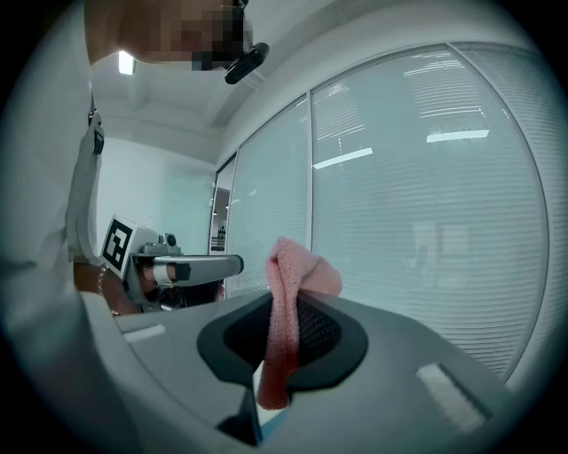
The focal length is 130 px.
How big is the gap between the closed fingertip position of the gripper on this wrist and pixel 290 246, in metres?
0.04

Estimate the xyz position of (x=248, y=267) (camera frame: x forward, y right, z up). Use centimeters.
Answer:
(105.9, -29.8, -37.3)

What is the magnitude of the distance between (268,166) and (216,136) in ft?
6.91

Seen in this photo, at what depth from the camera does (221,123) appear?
2.25 meters

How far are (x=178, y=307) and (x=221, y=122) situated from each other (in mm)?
3230

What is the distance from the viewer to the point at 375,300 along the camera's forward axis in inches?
16.83

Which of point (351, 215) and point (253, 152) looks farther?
point (253, 152)

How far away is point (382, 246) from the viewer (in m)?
0.44

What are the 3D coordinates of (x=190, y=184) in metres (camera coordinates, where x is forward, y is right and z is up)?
(1.920, -1.569, 0.621)

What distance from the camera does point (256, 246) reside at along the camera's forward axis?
100.2 cm

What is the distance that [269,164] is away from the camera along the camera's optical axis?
3.321ft

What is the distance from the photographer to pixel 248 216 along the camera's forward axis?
1.13 metres

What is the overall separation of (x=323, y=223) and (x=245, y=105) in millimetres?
2310

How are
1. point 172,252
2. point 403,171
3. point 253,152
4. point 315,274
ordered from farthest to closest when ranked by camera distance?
point 253,152, point 403,171, point 172,252, point 315,274

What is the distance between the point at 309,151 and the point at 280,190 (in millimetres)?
305

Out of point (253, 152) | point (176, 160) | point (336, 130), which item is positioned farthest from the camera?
point (176, 160)

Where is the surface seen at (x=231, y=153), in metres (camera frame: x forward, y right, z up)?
(1.687, -0.751, 0.957)

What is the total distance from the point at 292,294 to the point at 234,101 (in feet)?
9.57

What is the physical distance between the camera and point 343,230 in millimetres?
564

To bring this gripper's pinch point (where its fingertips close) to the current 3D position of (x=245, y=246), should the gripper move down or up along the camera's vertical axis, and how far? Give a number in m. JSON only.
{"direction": "down", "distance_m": 0.160}

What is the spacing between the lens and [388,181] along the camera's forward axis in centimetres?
44.3

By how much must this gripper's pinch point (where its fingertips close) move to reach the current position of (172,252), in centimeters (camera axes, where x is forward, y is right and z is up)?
(4.1, -14.4, 1.3)

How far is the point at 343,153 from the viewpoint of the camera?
23.11 inches

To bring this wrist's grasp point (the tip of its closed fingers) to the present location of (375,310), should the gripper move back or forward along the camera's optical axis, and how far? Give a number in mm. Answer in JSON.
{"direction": "back", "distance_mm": 48}

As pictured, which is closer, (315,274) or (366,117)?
(315,274)

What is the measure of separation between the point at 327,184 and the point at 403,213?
0.36 m

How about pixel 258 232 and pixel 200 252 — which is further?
pixel 200 252
